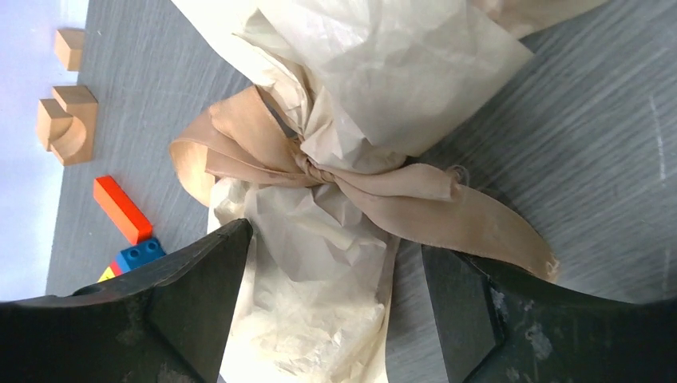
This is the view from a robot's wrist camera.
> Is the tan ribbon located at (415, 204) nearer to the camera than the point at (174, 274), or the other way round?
the point at (174, 274)
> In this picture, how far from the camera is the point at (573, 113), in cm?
12.0 cm
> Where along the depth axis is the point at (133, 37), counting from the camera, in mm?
250 mm
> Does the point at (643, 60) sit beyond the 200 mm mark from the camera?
no
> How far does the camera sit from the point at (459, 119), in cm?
11.0 cm
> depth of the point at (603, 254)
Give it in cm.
12.7 cm
